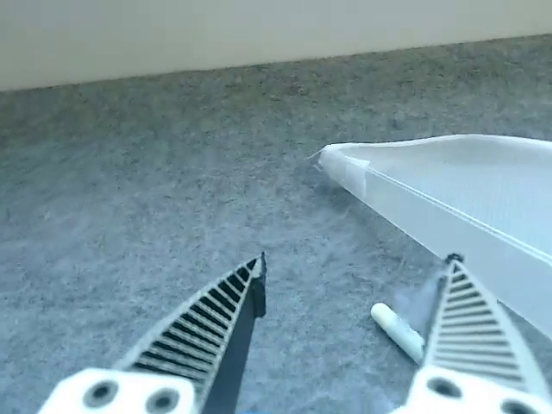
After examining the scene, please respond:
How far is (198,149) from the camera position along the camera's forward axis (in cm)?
37.5

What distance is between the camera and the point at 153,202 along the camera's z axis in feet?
1.076

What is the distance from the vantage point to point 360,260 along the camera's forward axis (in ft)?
0.867

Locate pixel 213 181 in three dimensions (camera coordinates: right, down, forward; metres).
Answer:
(-0.054, -0.020, 0.339)

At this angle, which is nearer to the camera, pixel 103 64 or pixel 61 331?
pixel 61 331

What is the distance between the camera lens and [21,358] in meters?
0.237

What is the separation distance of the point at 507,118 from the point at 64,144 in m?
0.431

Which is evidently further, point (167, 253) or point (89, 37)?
point (89, 37)

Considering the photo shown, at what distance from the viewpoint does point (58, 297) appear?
0.880 feet

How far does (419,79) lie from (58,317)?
0.395 m

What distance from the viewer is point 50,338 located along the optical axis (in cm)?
24.6

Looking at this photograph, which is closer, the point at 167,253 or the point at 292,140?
the point at 167,253

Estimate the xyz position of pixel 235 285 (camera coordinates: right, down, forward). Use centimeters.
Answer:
(-1.1, 2.3, 11.0)

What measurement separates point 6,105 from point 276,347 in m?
0.466

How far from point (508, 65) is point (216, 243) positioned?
0.362 meters

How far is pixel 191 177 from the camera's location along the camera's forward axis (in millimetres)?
346

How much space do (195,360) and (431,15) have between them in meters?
0.470

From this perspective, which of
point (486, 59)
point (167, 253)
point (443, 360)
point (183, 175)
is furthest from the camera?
point (486, 59)

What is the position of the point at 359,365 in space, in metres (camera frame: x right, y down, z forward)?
(0.046, 0.088, 0.215)

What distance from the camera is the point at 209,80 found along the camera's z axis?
474 millimetres

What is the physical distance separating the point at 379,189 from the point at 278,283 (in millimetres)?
90

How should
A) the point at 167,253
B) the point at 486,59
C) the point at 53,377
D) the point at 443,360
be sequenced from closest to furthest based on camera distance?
the point at 443,360
the point at 53,377
the point at 167,253
the point at 486,59

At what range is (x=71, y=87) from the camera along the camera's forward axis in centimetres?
49.5
